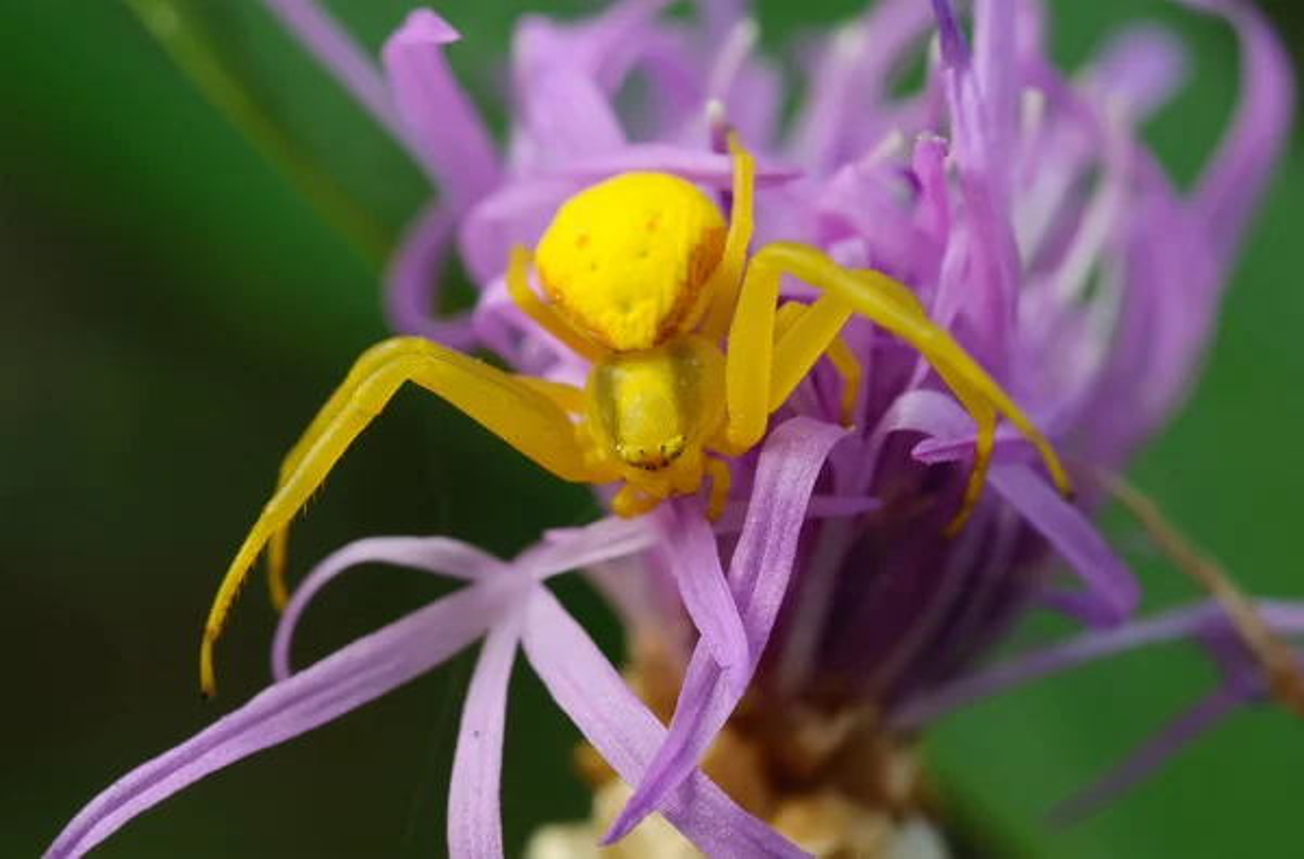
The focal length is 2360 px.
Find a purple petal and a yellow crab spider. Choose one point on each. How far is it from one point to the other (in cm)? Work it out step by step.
Purple petal: pixel (753, 601), depth ≈ 5.0 cm
Yellow crab spider: pixel (644, 362), depth ≈ 5.3 cm
Gap across the image ≈ 0.6 cm
Depth gap = 5.3 − 5.0 = 0.3 cm
Straight-line distance = √(gap across the image² + depth gap²) = √(0.6² + 0.3²) = 0.7 cm
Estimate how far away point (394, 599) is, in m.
0.05
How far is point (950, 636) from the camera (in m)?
0.06
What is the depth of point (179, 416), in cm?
6.5
